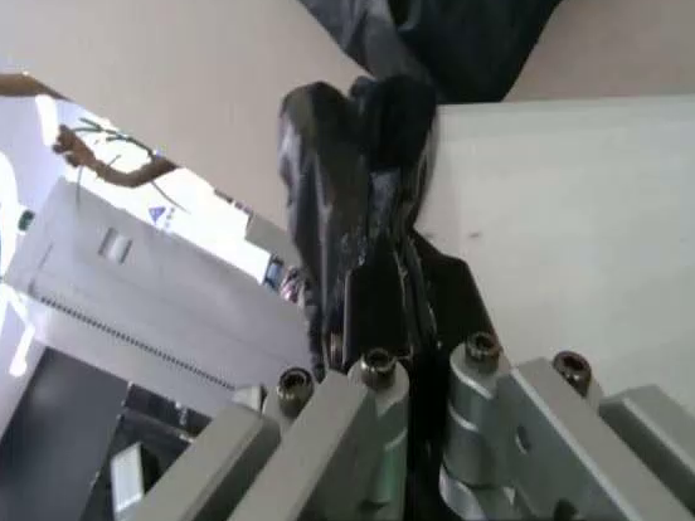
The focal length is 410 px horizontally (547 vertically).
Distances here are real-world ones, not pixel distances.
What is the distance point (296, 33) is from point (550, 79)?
1.049ft

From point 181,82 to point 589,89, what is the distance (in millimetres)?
574

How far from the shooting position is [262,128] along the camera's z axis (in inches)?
26.30

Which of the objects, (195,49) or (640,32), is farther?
(195,49)

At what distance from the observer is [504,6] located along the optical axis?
351 mm

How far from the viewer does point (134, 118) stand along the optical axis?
0.724 meters

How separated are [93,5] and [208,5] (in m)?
0.181

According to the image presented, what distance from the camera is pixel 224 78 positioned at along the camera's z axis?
2.002 feet

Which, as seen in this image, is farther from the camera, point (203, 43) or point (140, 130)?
point (140, 130)

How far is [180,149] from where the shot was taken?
75.5cm

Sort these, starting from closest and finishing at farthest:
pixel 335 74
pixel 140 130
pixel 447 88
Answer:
pixel 447 88
pixel 335 74
pixel 140 130

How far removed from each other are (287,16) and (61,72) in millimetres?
440

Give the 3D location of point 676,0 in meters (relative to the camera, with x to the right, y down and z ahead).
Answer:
(0.325, -0.192, 0.389)

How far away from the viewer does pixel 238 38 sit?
0.553m

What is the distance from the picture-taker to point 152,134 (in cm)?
74.0

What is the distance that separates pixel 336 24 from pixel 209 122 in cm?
33.3

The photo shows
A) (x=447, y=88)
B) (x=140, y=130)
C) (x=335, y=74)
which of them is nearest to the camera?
(x=447, y=88)

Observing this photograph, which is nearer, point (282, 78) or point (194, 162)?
point (282, 78)

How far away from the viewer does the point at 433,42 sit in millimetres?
366

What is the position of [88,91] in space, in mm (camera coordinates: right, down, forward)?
(-445, -218, 696)

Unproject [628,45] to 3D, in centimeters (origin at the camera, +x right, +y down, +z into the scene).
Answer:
(30.6, -17.5, 43.1)

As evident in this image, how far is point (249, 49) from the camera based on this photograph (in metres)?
0.562

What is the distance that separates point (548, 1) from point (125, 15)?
0.546 m
